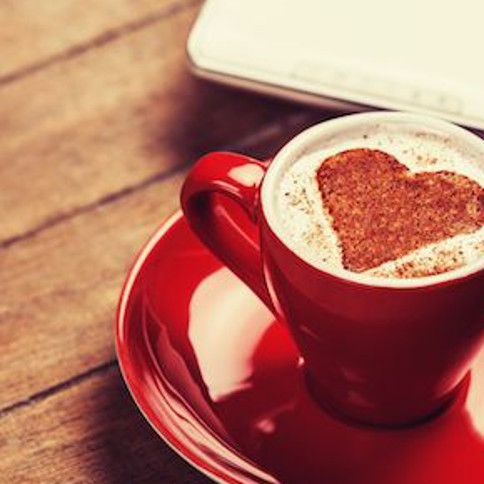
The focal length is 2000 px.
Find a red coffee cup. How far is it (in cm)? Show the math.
Position in the image: (351, 309)
Opposite edges: (197, 166), (471, 359)
Span in pixels = sqrt((471 - 197)^2 + (359 - 166)^2) = 335 px
Actual span: about 6.9 cm
Depth = focal length * actual span / span in pixels = 2000 * 6.9 / 335 = 41.2 cm
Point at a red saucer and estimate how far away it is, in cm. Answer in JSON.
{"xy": [393, 471], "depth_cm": 42.9}
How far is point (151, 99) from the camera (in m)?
0.511
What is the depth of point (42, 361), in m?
0.464
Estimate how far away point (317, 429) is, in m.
0.437
